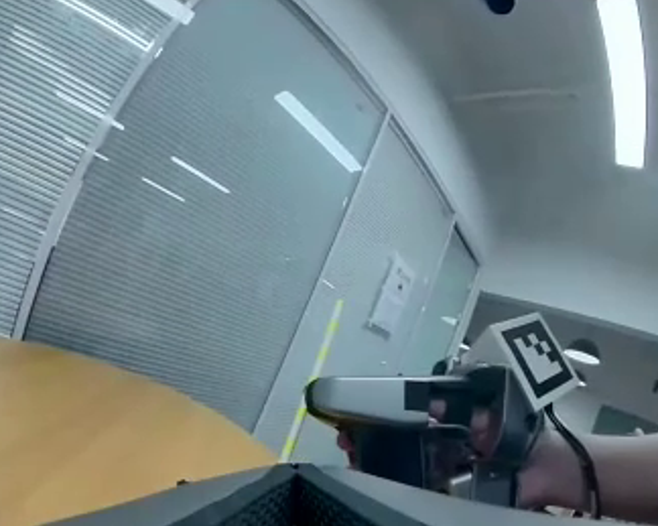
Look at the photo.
closer to camera: the surface at [116, 453] or the surface at [486, 399]? The surface at [486, 399]
Compared to the surface at [161, 419], how much farther from the lens is the surface at [405, 35]? About 126.2 cm
Estimate how far from the lens the surface at [480, 110] is. About 248.5 cm
Roughly how much farther back than the surface at [254, 76] is the surface at [332, 232]? About 39.3 cm
Between the surface at [161, 419] and the surface at [332, 232], how far is it? About 117.5 cm
Between the surface at [116, 453] and the surface at [480, 110], how far is it? About 315.1 cm
